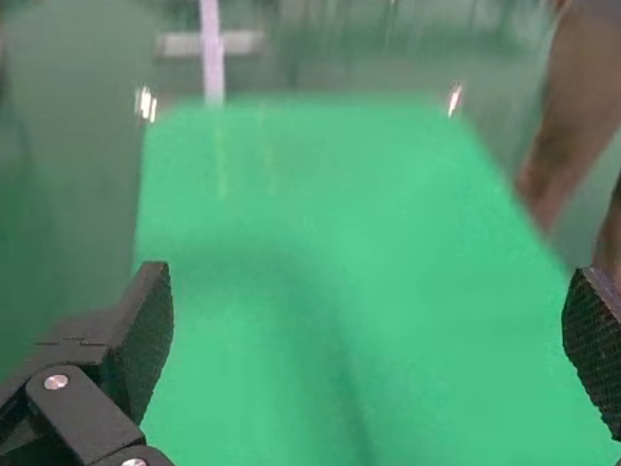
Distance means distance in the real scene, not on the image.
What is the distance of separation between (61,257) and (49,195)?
317 mm

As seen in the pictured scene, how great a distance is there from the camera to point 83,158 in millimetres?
2119

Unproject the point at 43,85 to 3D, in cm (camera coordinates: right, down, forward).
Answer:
(-106.5, -58.7, 252.1)

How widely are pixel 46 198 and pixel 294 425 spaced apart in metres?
1.549

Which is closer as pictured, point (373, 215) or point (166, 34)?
point (373, 215)

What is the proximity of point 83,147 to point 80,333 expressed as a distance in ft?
7.234

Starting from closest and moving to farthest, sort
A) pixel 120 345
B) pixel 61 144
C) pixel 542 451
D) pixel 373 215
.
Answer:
pixel 120 345 < pixel 542 451 < pixel 373 215 < pixel 61 144

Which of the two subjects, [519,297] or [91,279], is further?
[91,279]

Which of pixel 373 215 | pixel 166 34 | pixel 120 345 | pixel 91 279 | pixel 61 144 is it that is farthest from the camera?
pixel 166 34

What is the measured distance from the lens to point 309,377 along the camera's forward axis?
715 millimetres

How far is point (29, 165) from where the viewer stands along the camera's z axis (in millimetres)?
2094

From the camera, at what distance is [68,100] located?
243.5cm

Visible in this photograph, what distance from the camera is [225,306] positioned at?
806 mm

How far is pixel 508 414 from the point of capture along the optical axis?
2.203 ft

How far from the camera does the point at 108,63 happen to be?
8.791 ft

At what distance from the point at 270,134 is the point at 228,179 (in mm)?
153

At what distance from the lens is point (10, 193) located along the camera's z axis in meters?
1.974

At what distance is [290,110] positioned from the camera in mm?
1194

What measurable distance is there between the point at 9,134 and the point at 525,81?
207.6cm

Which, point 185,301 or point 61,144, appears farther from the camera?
point 61,144

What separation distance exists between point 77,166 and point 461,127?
1.413m

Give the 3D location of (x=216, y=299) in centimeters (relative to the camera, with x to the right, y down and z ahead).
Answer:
(-12.2, 8.7, 81.6)

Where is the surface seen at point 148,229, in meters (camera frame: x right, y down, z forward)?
(-0.240, -0.005, 0.930)
